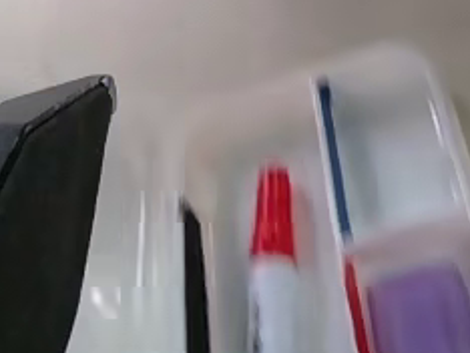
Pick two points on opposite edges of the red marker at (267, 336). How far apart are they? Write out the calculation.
True size ≈ 1.3 cm
Edge pixels: (249, 337), (299, 336)
Size in the image = √((299 − 249)² + (337 − 336)²) = 50 px
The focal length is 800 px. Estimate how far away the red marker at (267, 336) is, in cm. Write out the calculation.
Depth = focal length × true size / size in the image = 800 × 1.3 / 50 = 20.8 cm
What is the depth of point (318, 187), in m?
0.241
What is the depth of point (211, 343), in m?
0.221
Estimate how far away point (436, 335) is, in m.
0.198
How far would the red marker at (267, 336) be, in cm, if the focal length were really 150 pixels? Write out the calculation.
Depth = focal length × true size / size in the image = 150 × 1.3 / 50 = 3.9 cm
